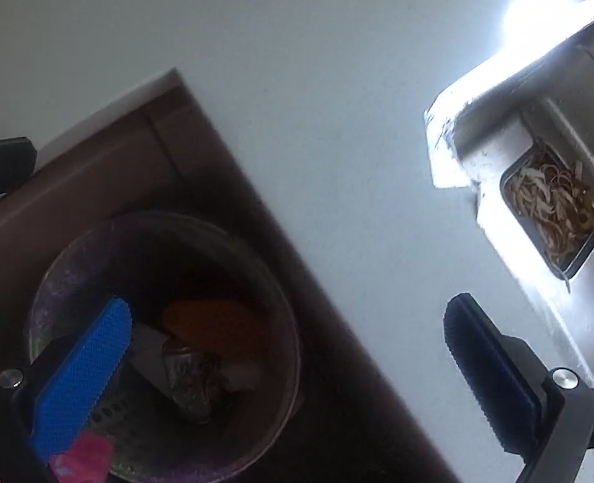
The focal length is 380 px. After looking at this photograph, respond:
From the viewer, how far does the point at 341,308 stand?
0.184 meters

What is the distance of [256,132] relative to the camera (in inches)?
7.99

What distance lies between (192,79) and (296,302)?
21.2 cm

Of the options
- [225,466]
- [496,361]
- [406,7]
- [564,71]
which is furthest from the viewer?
[564,71]

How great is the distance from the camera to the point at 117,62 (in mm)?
210

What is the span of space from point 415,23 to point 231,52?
135 mm

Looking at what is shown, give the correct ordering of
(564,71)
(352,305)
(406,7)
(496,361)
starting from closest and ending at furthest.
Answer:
(496,361) < (352,305) < (406,7) < (564,71)

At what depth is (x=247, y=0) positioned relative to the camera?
0.228 m

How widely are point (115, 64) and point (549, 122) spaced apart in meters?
0.547

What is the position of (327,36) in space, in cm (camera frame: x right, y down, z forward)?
(2.1, -13.3, 22.3)

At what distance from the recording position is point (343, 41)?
0.223 m

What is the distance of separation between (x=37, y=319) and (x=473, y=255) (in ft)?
1.238

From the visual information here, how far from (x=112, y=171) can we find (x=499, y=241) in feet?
0.939

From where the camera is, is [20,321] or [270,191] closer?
[270,191]

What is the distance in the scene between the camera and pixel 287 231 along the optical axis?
0.191m

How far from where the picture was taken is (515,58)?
23.3 cm

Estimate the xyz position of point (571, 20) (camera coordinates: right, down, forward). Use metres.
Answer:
(0.279, -0.206, 0.256)

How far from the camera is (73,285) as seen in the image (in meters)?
0.331

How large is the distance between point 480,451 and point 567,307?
325 mm

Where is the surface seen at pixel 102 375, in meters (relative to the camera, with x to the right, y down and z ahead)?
(-0.052, 0.038, 0.090)

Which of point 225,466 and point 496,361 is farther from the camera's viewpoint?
point 225,466

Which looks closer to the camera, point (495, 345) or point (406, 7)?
point (495, 345)

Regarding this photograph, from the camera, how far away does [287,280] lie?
1.124 feet
